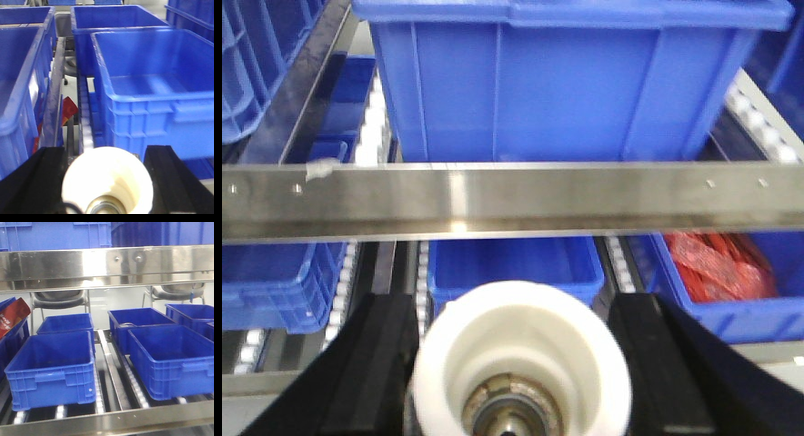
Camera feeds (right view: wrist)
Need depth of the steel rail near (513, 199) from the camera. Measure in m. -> 0.458
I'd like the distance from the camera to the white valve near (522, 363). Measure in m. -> 0.112
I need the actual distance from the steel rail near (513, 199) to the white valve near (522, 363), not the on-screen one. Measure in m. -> 0.348
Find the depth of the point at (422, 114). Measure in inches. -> 16.6
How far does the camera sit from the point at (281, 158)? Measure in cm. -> 43.2
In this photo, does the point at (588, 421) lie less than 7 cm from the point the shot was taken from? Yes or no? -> no
